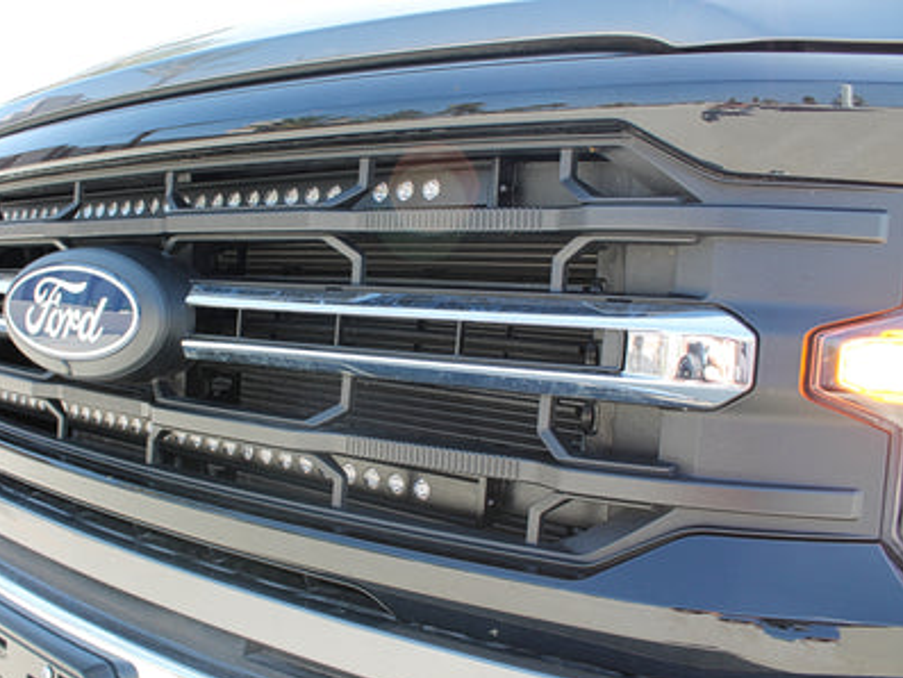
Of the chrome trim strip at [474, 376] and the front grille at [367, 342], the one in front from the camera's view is the chrome trim strip.
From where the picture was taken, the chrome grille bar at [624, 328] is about 98.8 cm away.
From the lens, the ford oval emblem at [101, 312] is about 132.7 cm away.
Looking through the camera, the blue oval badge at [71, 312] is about 135.6 cm away.
